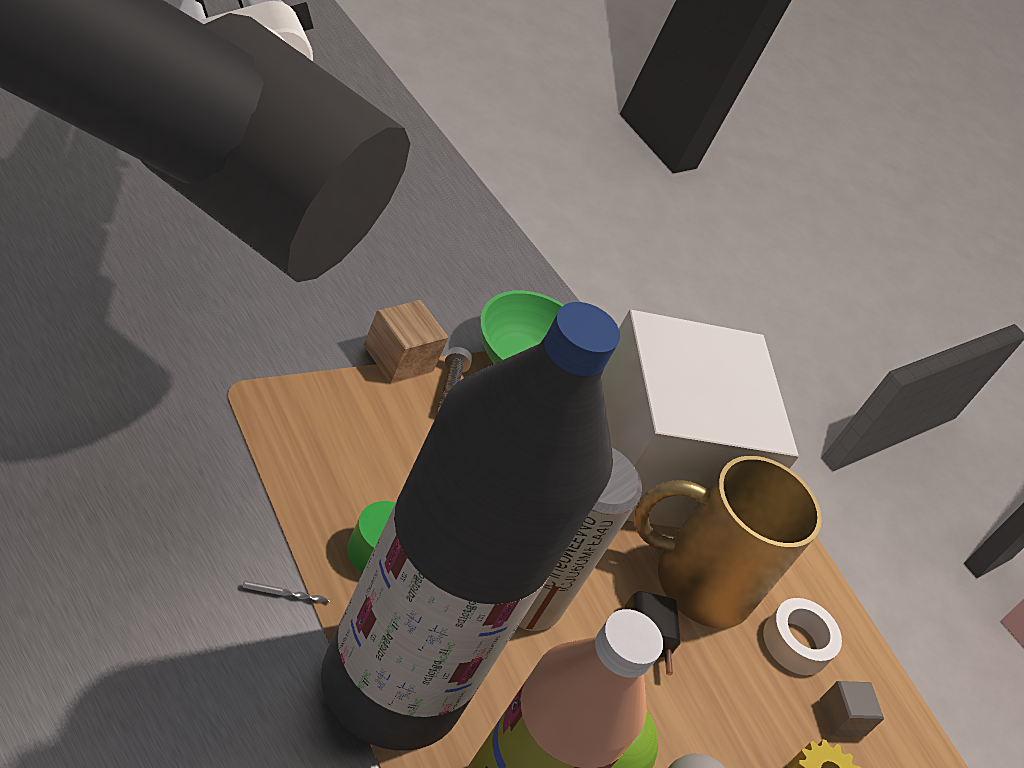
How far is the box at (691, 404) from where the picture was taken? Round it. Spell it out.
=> ninety-three centimetres
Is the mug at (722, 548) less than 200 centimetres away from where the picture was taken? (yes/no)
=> yes
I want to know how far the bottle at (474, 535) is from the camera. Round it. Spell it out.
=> sixty-five centimetres
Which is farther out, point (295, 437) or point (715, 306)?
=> point (715, 306)
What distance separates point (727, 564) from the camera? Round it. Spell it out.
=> eighty-nine centimetres
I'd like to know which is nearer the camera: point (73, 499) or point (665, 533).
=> point (73, 499)
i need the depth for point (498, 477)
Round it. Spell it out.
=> sixty-three centimetres
